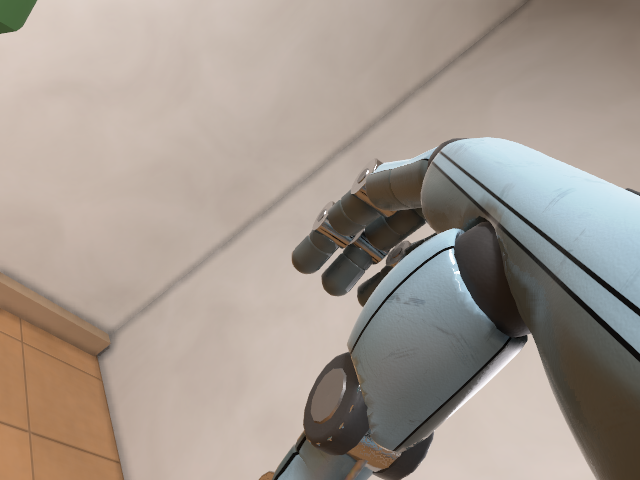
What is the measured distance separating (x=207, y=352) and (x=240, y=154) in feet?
2.586

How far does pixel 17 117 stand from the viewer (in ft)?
5.517

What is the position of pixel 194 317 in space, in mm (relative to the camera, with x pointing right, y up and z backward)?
(-515, -318, -2181)

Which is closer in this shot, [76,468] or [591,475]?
[591,475]

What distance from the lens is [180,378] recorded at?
2.032 meters

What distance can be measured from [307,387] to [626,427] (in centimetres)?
176.7

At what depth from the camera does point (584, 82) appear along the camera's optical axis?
1954 mm

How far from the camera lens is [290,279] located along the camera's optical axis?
6.765 ft

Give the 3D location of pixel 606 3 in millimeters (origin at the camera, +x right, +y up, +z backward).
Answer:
(1146, 946, -2125)

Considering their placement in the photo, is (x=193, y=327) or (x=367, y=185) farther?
(x=193, y=327)

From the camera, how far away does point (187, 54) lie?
5.937 ft

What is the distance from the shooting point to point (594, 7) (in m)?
2.143

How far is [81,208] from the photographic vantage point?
195.3cm

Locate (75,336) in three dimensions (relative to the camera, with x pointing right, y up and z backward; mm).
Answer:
(-1005, -397, -2184)

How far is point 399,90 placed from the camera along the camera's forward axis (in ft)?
7.570

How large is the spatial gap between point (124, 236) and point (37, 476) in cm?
89.5

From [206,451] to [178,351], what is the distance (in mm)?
453

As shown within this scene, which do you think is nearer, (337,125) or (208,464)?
(208,464)

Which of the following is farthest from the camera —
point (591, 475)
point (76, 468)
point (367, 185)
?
point (76, 468)

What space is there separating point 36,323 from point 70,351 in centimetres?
18.2

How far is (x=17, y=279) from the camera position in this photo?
1.999m

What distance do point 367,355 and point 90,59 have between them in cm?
183.2

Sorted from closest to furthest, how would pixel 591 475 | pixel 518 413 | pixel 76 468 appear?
pixel 591 475 → pixel 518 413 → pixel 76 468
